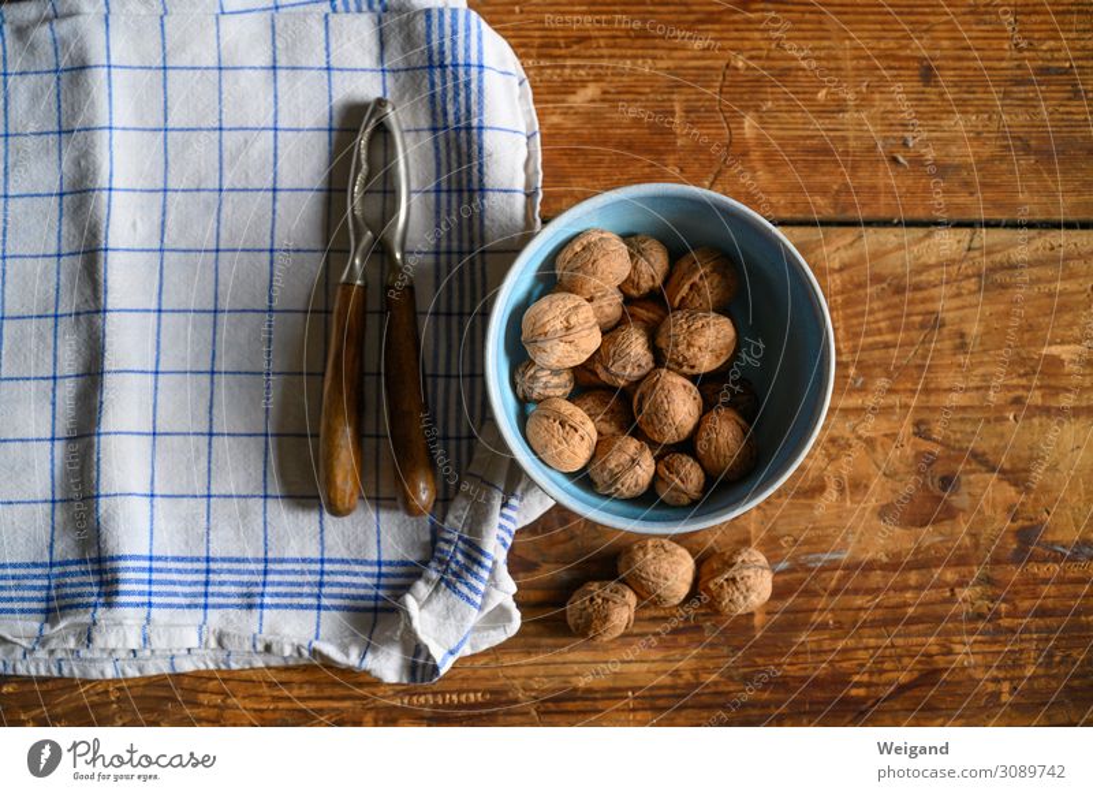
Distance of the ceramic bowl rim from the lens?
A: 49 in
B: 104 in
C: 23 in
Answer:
C: 23 in
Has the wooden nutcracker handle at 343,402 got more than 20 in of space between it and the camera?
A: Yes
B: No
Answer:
A: Yes
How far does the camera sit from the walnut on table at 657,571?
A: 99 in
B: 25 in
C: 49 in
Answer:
B: 25 in
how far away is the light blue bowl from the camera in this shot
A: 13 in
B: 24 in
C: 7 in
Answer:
B: 24 in
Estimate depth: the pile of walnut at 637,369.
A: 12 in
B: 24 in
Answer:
B: 24 in
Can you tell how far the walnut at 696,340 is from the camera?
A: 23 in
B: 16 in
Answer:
A: 23 in
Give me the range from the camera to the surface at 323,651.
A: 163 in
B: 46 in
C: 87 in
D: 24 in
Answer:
D: 24 in
